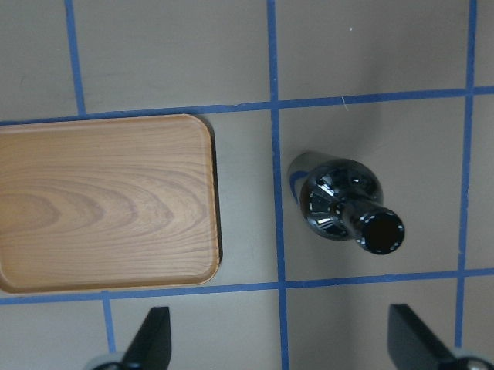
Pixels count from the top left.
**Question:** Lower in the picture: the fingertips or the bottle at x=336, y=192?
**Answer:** The fingertips.

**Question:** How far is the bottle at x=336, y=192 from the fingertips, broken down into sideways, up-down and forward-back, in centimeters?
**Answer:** Right 5.8 centimeters / up 3.8 centimeters / forward 13.5 centimeters.

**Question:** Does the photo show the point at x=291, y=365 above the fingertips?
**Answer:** No.

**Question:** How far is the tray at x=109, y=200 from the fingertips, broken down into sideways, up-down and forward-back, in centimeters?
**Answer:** Left 19.9 centimeters / up 0.4 centimeters / forward 31.2 centimeters.

